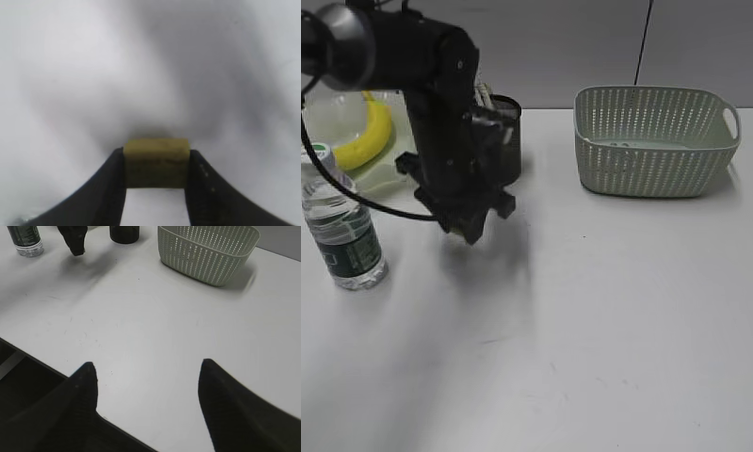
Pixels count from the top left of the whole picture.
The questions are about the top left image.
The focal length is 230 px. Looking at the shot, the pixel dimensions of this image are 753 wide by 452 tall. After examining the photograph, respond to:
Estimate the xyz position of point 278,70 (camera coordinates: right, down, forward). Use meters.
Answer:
(0.075, -0.019, 0.136)

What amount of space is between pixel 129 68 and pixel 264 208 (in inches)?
5.56

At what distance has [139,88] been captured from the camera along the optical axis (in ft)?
0.463

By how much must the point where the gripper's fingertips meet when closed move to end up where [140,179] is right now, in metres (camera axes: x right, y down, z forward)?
(-0.007, 0.004, -0.011)

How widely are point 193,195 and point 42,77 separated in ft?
0.351

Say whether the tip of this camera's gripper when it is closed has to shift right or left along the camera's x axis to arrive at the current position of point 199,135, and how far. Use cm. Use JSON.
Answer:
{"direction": "right", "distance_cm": 3.0}

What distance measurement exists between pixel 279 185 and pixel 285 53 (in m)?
0.093

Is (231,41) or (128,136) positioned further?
(128,136)

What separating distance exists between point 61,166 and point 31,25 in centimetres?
9.3

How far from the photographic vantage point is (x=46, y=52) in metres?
0.134

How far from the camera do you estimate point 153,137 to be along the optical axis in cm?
15.2

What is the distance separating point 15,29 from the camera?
12.9 centimetres

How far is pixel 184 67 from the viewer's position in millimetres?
136

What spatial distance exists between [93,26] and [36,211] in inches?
5.58

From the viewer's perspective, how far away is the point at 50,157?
6.23 inches

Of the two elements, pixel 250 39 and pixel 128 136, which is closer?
pixel 250 39

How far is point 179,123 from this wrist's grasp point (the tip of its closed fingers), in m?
0.038

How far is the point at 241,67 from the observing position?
13.6 cm

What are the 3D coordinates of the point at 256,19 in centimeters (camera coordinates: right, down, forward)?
(5.7, -4.6, 12.6)

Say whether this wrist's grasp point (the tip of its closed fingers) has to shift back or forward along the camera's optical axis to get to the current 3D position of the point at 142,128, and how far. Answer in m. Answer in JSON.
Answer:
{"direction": "forward", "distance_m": 0.030}

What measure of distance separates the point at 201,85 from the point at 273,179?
0.088 meters

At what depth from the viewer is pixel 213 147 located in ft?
0.508

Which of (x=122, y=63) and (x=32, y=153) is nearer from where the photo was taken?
(x=122, y=63)

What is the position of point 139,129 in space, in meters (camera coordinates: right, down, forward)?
(-0.008, 0.016, 0.151)

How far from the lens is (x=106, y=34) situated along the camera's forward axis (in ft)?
0.426
